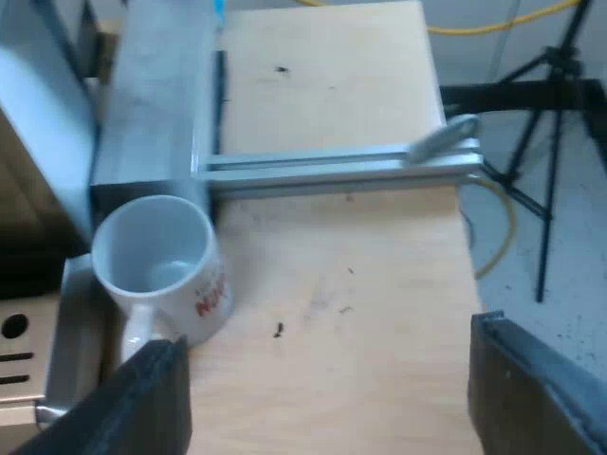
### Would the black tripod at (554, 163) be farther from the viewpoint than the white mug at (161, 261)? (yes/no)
Yes.

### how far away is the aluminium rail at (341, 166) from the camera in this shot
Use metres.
0.507 metres.

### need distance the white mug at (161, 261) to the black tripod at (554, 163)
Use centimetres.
96.0 centimetres.

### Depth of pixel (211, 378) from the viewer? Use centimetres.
44.1 centimetres.

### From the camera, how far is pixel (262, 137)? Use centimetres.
56.9 centimetres.

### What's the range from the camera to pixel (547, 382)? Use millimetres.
85 millimetres.

